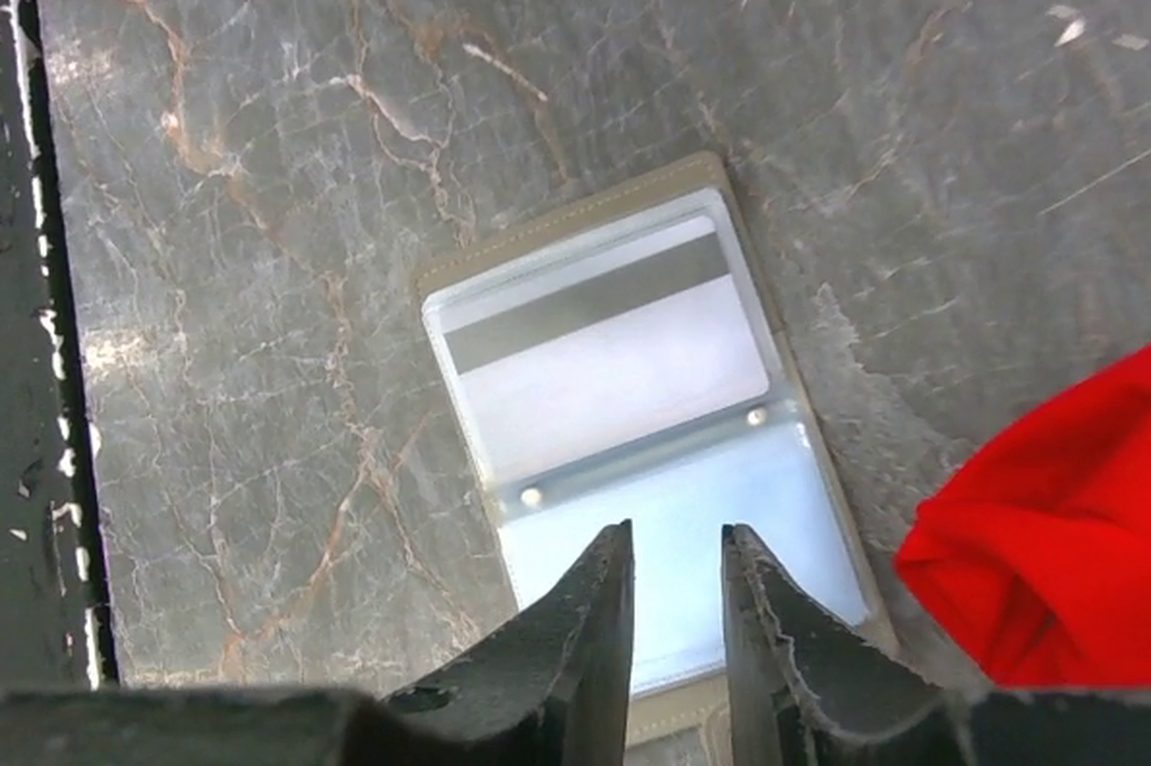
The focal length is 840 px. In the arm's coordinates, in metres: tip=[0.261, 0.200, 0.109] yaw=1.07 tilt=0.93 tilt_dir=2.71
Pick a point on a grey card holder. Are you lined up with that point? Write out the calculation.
Grey card holder: pixel (629, 399)
Where the gripper would land if lowered straight down: (707, 517)
Offset right in the image ≈ -0.023 m
Offset up in the image ≈ 0.034 m
Image right, in the arm's axes = (cos(yaw), sin(yaw)) = (cos(1.07), sin(1.07)) = (0.480, 0.877)
Image up, in the arm's axes = (-sin(yaw), cos(yaw)) = (-0.877, 0.480)
Move = offset right × image right + offset up × image up = -0.023 × (0.480, 0.877) + 0.034 × (-0.877, 0.480) = (-0.041, -0.004) m
Goal = tip + move = (0.261, 0.200) + (-0.041, -0.004) = (0.220, 0.196) m
Length of the move = √((-0.041)² + (-0.004)²) = 0.041 m
Lined up (within 0.02 m)? 0.041 ≥ 0.02, so no
